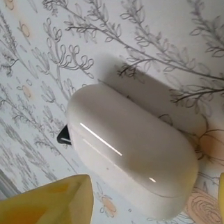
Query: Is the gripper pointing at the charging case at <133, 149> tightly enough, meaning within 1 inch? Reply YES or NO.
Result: YES
